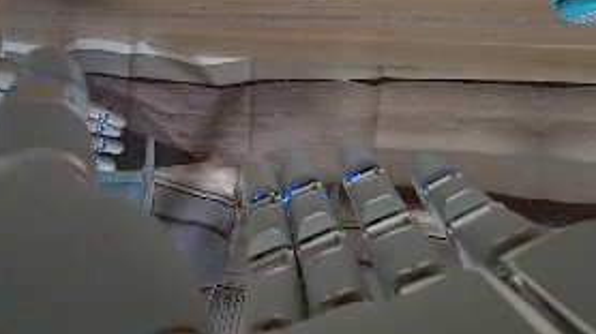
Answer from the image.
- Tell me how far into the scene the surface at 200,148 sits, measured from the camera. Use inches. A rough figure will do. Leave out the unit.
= 34
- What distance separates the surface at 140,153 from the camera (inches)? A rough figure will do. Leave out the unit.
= 33
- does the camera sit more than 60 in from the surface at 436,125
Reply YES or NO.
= NO.
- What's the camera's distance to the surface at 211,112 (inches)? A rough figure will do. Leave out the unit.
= 35
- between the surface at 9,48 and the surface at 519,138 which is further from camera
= surface at 9,48
